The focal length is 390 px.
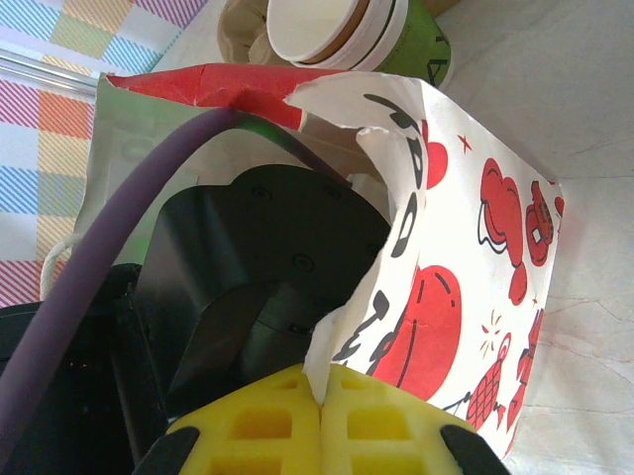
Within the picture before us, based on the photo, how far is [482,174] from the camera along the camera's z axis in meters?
0.150

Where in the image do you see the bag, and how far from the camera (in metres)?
(466, 227), 0.144 metres

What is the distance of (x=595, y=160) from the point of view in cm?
25.3

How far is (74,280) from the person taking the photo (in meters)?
0.062

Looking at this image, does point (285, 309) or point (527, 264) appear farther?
point (527, 264)

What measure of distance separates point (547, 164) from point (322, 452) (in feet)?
0.933

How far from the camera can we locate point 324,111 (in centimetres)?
9.2

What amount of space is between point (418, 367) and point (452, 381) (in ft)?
0.104

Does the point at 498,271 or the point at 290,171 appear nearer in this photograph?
the point at 290,171

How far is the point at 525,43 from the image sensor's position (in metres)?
0.288

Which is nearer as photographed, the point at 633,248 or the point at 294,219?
the point at 294,219

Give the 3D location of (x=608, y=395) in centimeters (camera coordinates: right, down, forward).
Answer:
(18.6, 9.8, 24.2)

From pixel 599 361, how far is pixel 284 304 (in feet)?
0.825

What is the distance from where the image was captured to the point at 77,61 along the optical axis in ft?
2.524

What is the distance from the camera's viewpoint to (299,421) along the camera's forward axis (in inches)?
2.58

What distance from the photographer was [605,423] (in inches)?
9.55

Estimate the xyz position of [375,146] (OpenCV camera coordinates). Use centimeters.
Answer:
(1.5, -2.2, 9.4)

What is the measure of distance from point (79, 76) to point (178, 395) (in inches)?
35.99
